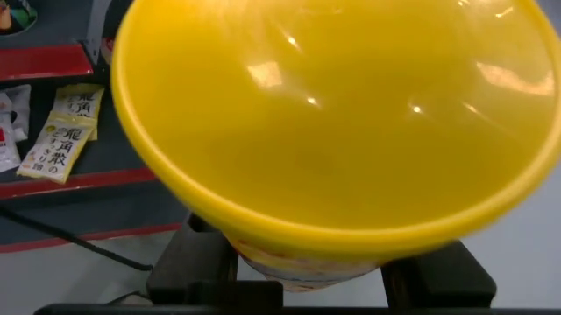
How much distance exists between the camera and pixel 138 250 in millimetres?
1149

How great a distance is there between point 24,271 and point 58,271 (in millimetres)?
122

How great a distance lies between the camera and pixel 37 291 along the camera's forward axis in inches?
42.70

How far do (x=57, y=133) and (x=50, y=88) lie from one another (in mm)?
180

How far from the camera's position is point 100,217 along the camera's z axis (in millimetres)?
1092

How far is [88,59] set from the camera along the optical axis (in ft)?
1.378

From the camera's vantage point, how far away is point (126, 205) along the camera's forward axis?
1.114 meters

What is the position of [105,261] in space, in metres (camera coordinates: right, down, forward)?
(-0.685, 0.404, 1.135)

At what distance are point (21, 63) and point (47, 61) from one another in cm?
3.4

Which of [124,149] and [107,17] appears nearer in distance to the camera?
[107,17]

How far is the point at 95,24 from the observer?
1.403ft

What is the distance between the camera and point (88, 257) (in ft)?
3.722

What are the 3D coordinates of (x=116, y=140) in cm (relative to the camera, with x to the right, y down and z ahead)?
(-45.7, -5.1, 80.6)

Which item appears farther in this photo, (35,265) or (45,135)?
(35,265)

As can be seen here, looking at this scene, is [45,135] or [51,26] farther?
[45,135]

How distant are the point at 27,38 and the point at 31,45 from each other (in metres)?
0.015

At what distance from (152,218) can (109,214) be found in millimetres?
165

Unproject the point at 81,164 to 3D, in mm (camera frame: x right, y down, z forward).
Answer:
(-529, 15, 771)

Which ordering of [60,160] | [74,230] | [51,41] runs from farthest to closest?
[74,230] → [60,160] → [51,41]

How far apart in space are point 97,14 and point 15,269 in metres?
1.181

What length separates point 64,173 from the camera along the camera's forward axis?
732 mm

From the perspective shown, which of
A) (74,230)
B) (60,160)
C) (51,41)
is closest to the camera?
(51,41)

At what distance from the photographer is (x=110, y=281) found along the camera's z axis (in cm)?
111.1
